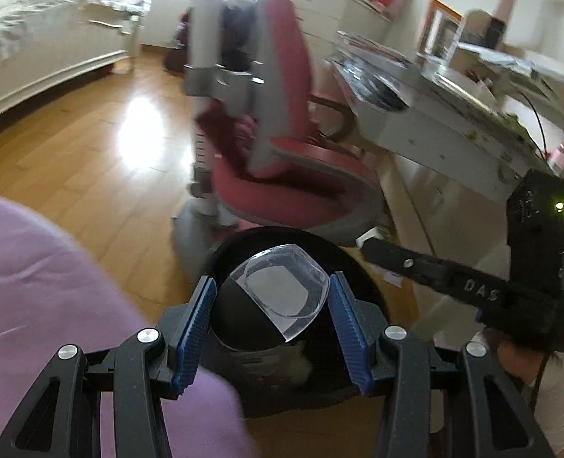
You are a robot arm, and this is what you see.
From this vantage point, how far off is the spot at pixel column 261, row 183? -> approx. 0.59 meters
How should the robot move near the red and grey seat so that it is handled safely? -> Approach it slowly and avoid bumping it, since it could roll or swivel if pushed.
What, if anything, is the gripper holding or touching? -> The gripper is holding a crumpled, whitish piece of material between its two fingers.
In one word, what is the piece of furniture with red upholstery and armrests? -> Chair
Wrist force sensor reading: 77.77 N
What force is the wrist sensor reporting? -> 77.77 N
